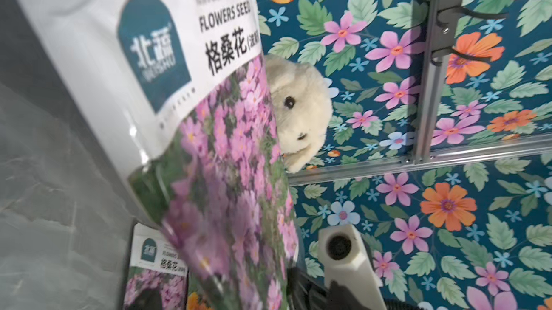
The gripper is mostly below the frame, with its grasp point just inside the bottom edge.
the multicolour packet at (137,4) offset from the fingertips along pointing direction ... 13 mm
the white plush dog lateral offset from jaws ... Right 63 mm
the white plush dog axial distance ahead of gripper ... 270 mm
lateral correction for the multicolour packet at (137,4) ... Left 27 mm
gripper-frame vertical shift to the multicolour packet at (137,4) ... Up 84 mm
